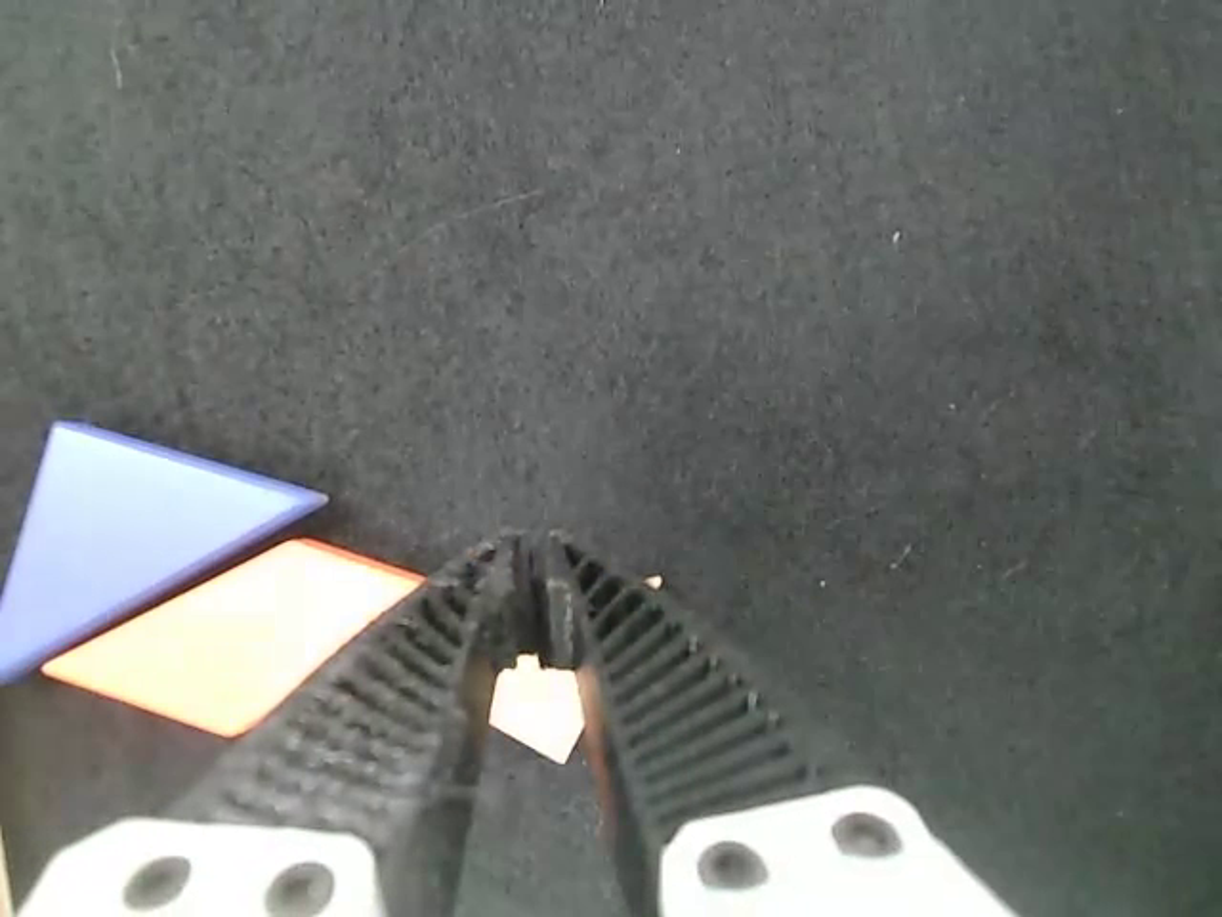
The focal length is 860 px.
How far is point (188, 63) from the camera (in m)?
0.16
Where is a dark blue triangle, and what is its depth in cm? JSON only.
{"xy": [128, 516], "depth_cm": 15.0}
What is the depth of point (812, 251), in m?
0.15
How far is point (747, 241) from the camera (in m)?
0.15
